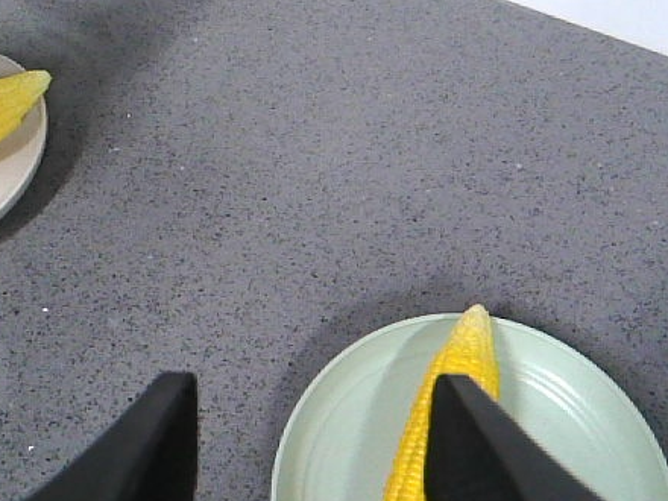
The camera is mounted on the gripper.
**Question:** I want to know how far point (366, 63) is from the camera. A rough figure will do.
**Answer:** 0.56 m

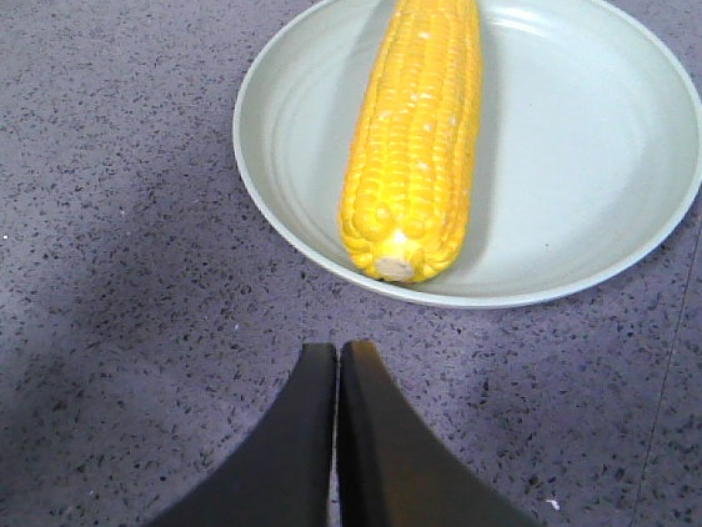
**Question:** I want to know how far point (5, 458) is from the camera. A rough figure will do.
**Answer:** 0.22 m

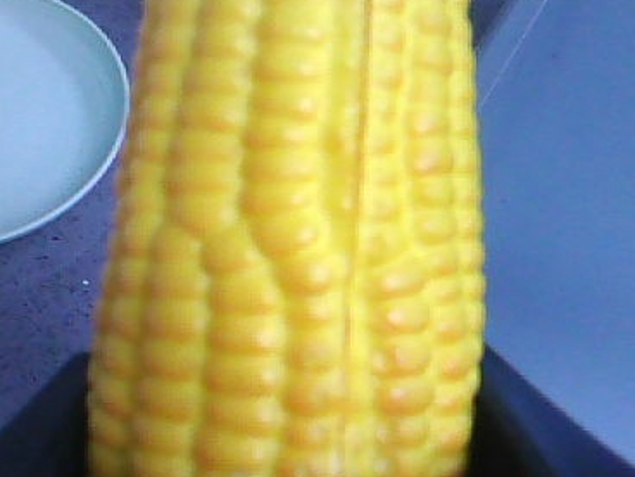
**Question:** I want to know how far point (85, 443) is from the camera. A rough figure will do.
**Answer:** 0.09 m

